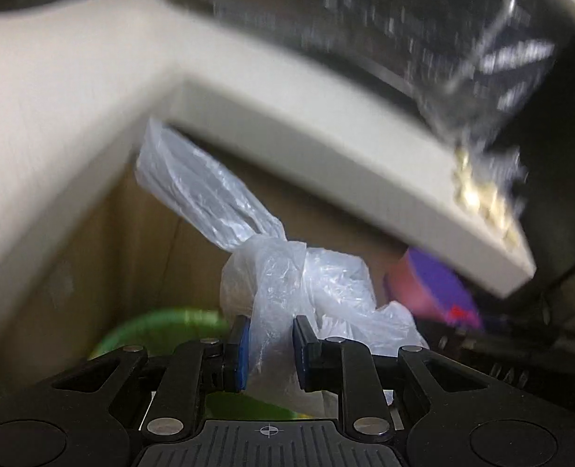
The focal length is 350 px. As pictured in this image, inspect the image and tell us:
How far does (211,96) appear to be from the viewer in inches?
11.41

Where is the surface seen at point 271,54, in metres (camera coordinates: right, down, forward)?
(-0.017, -0.225, 0.396)

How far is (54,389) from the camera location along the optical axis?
60 millimetres

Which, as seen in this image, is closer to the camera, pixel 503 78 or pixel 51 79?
pixel 51 79

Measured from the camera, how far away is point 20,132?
0.171 metres

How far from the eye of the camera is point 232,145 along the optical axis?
1.060 ft

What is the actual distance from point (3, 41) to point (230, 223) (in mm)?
311

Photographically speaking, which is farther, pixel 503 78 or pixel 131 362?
pixel 503 78

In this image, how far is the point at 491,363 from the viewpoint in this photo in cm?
14.7

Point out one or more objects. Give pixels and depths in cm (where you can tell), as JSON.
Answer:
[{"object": "green bin", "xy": [155, 329], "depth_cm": 47.6}, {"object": "clear plastic bag", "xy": [290, 278]}]

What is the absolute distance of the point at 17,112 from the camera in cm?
17.9

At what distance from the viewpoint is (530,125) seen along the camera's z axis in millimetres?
374

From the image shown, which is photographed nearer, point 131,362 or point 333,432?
point 333,432

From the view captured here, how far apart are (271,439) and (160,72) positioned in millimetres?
303

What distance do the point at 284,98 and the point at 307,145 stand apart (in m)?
0.058

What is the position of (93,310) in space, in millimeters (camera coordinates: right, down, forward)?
(-221, 88, 346)

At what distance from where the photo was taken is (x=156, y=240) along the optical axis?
44.4cm

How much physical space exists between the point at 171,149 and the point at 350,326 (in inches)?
5.31
